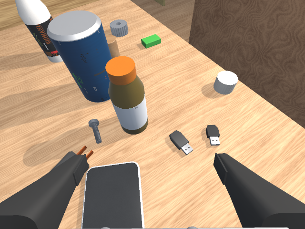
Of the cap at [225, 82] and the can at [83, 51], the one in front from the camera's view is the can.
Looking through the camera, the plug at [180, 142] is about 0.23 metres away.
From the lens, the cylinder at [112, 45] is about 0.31 metres away.
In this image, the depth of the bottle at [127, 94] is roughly 0.18 metres.
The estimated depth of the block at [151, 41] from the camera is 0.36 metres.
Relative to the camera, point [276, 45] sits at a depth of 0.54 metres.
